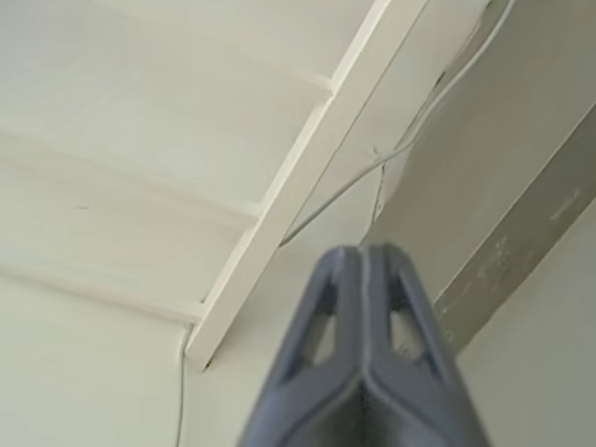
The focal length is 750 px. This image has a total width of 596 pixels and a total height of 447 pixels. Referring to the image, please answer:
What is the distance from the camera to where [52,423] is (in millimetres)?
1007

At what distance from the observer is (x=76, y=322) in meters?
1.027

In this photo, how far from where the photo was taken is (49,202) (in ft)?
3.363

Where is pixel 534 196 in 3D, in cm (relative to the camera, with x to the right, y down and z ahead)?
(24.1, -2.8, 74.8)

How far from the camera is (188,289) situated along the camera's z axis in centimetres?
108.2

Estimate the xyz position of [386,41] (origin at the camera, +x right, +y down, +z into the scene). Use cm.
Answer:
(9.3, -19.2, 77.7)

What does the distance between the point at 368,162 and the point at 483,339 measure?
0.369m

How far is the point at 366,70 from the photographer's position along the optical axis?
797mm

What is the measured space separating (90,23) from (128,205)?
0.253 m

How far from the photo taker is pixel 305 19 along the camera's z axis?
102.1 cm

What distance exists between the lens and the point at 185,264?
3.569ft

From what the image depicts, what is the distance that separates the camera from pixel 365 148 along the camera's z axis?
43.82 inches

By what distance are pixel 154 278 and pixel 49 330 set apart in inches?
6.08

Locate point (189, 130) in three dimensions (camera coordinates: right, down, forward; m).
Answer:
(-0.159, -0.137, 1.105)

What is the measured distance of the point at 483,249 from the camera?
0.791 m
